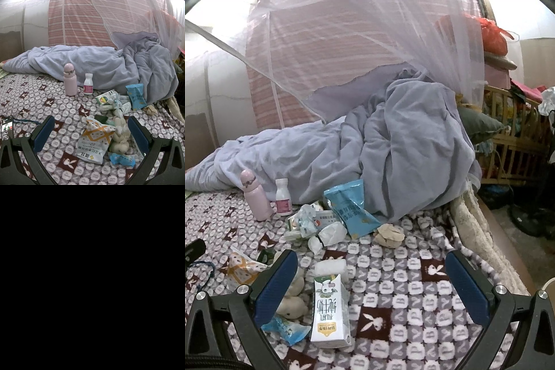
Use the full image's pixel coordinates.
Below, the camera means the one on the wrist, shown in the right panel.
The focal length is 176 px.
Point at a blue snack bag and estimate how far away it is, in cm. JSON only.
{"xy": [350, 207], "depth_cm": 36.9}
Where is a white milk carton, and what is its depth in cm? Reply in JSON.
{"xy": [330, 310], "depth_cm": 20.8}
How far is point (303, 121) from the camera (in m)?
1.377
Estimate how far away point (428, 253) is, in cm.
32.2
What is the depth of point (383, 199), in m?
0.383
